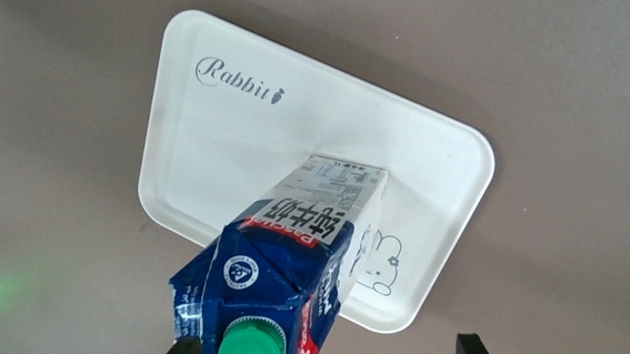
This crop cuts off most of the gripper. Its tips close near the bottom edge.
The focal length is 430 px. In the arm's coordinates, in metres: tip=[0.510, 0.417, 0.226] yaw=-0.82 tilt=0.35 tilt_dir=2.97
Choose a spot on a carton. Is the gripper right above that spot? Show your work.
Carton: pixel (283, 285)
Spot straight below the gripper: (416, 175)
Error right in the image: about -0.038 m
Error up in the image: about -0.006 m
Image right, in the arm's axes = (cos(yaw), sin(yaw)) = (cos(-0.82), sin(-0.82)) = (0.682, -0.731)
Image up, in the arm's axes = (-sin(yaw), cos(yaw)) = (0.731, 0.682)
Move = error right * image right + error up * image up = -0.038 * (0.682, -0.731) + (-0.006) * (0.731, 0.682) = (-0.030, 0.024) m
New position = tip + move = (0.510, 0.417) + (-0.030, 0.024) = (0.480, 0.441) m
Length of the move = sqrt((-0.030)^2 + 0.024^2) = 0.038 m
Lined up (within 0.02 m)? 0.038 >= 0.02, so no
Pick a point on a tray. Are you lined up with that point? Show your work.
Tray: pixel (257, 130)
Spot straight below the gripper: (416, 175)
Error right in the image: about -0.145 m
Error up in the image: about 0.032 m
Image right, in the arm's axes = (cos(yaw), sin(yaw)) = (cos(-0.82), sin(-0.82)) = (0.682, -0.731)
Image up, in the arm's axes = (-sin(yaw), cos(yaw)) = (0.731, 0.682)
Move = error right * image right + error up * image up = -0.145 * (0.682, -0.731) + 0.032 * (0.731, 0.682) = (-0.075, 0.128) m
New position = tip + move = (0.510, 0.417) + (-0.075, 0.128) = (0.435, 0.545) m
Length of the move = sqrt((-0.075)^2 + 0.128^2) = 0.148 m
Lined up (within 0.02 m)? 0.148 >= 0.02, so no
